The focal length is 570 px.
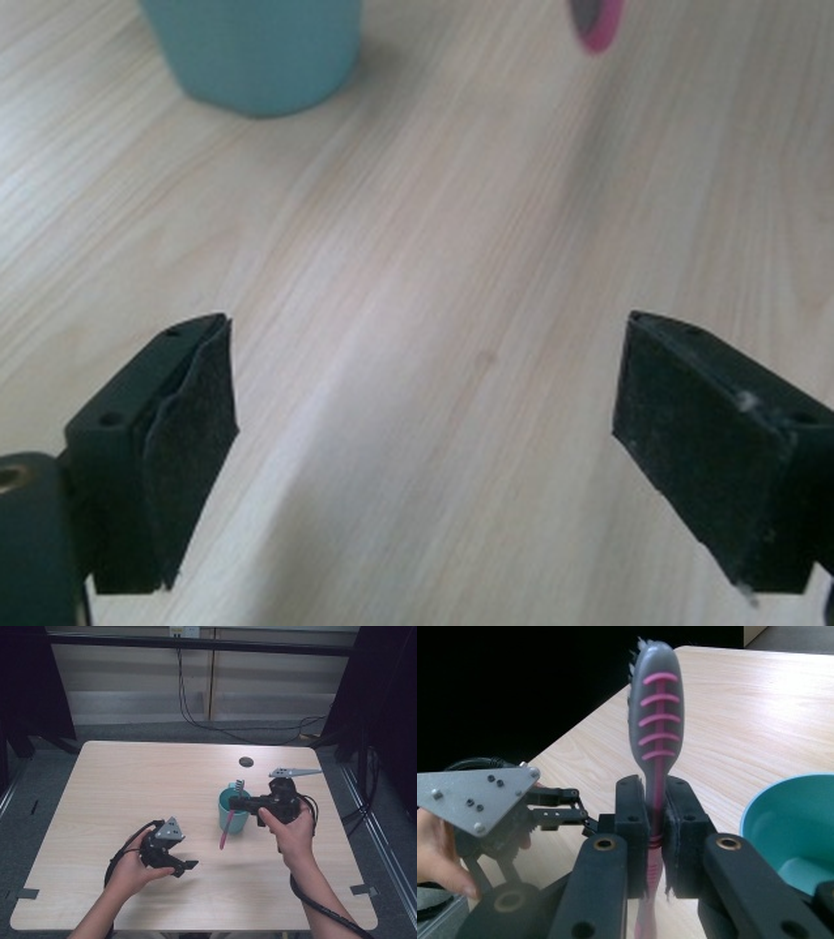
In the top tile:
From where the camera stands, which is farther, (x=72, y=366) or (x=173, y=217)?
(x=173, y=217)

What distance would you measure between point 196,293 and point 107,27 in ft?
0.452

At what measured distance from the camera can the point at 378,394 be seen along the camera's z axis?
0.151 meters

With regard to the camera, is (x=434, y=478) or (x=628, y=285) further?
(x=628, y=285)

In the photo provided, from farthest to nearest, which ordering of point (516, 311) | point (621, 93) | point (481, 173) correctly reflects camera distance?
point (621, 93), point (481, 173), point (516, 311)

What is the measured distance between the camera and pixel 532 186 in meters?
0.192

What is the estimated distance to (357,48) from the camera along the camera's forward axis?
0.700 feet

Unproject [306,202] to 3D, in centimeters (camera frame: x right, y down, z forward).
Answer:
(-3.6, -3.6, 18.1)

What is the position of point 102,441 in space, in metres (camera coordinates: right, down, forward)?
(-0.035, 0.015, 0.061)

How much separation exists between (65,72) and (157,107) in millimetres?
44

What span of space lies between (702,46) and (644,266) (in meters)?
0.119

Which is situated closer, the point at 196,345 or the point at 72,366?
the point at 196,345

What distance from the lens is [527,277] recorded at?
0.569 feet

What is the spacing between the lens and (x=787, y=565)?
7.2 cm

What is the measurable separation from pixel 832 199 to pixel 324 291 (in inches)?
6.75

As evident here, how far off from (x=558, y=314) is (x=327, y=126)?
0.104 m

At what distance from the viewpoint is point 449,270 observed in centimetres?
17.3

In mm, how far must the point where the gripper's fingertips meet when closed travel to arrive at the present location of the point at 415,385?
43

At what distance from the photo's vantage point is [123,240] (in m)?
0.168

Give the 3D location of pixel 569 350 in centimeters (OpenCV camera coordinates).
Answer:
(4.2, 1.1, 16.2)

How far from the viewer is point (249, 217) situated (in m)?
0.176

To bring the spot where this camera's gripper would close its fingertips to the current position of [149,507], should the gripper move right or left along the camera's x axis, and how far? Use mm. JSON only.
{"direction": "left", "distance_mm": 32}

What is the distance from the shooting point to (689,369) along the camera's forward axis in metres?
0.083

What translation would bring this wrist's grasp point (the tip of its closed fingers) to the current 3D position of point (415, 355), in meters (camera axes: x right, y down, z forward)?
(-0.001, 0.005, 0.045)

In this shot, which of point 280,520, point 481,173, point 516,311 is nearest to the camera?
point 280,520

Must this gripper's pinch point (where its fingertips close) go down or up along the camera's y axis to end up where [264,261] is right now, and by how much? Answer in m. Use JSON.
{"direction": "up", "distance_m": 0.022}

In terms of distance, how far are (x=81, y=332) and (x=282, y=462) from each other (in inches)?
2.76
